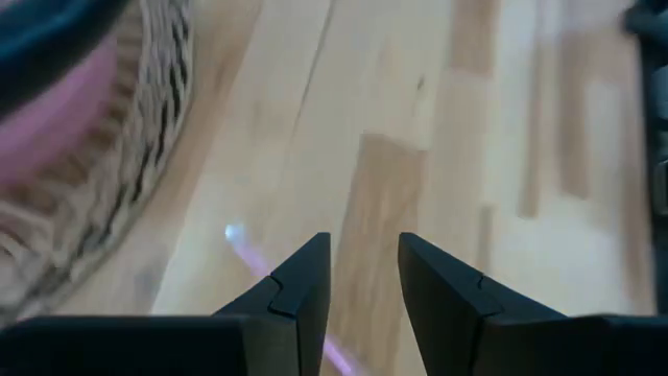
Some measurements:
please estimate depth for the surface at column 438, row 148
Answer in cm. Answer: 22.9 centimeters
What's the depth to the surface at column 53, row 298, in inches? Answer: 6.2 inches
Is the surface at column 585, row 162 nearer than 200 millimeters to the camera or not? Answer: No
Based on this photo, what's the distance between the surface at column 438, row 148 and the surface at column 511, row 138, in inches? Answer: 2.4 inches
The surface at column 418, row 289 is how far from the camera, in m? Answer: 0.088 meters
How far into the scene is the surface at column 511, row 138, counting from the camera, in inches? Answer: 9.6 inches
